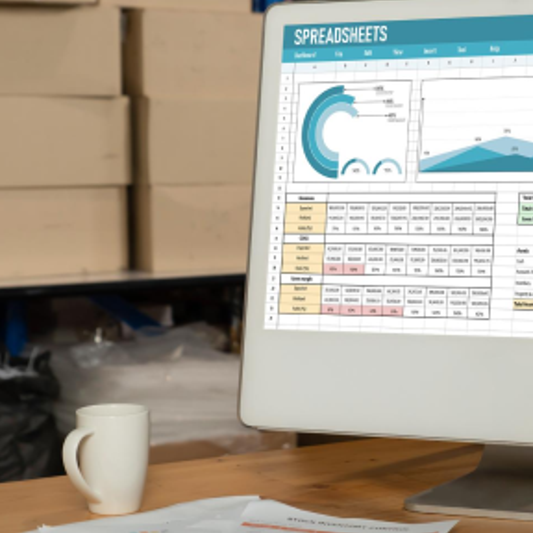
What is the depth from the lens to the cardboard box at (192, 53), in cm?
267.0
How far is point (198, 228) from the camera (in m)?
2.711
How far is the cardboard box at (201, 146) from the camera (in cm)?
267.0
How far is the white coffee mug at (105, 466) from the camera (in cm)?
101.5
